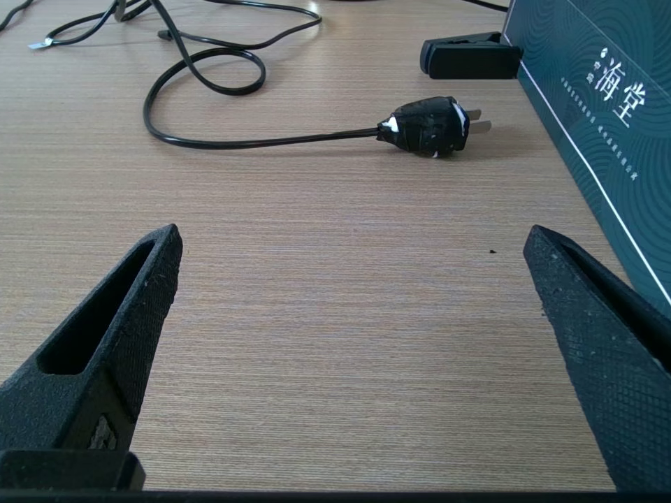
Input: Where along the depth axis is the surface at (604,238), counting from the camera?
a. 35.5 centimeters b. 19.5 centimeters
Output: b. 19.5 centimeters
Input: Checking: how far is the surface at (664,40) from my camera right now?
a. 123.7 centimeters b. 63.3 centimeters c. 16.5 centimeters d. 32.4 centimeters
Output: c. 16.5 centimeters
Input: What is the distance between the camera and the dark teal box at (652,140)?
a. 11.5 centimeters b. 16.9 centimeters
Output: b. 16.9 centimeters
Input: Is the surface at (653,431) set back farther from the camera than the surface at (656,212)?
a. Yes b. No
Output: b. No
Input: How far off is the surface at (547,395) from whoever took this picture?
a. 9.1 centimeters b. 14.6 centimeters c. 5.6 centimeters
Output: b. 14.6 centimeters
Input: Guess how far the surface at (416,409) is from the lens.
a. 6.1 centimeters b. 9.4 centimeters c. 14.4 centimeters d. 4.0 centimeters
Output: c. 14.4 centimeters
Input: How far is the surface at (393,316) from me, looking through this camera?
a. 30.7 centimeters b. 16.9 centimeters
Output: b. 16.9 centimeters
